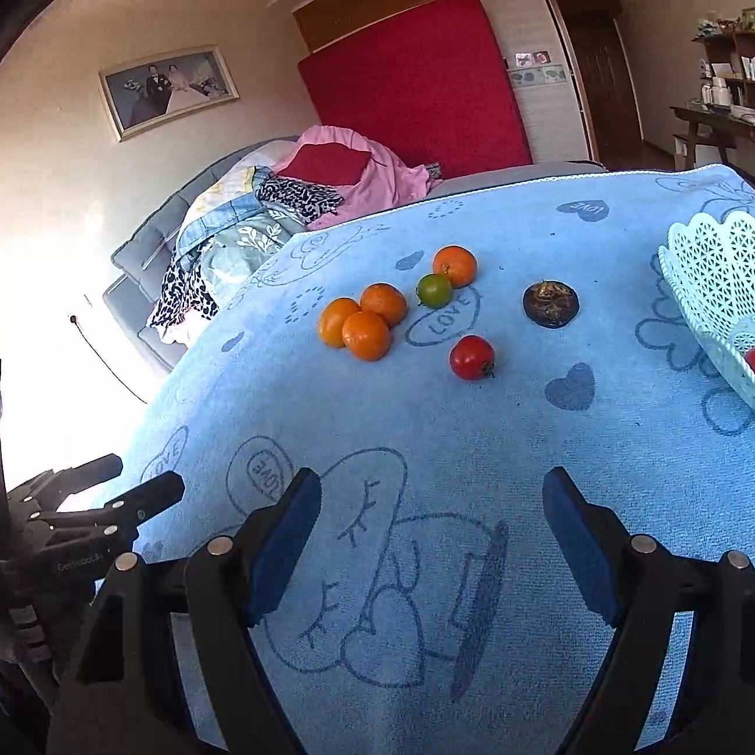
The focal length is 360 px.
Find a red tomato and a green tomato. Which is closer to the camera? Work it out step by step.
Red tomato: at (471, 358), depth ≈ 22.0 cm
Green tomato: at (435, 289), depth ≈ 28.9 cm
Comparison: 22.0 < 28.9
Closer to the camera: red tomato
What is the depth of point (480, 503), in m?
0.17
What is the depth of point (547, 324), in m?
0.24
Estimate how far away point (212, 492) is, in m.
0.23
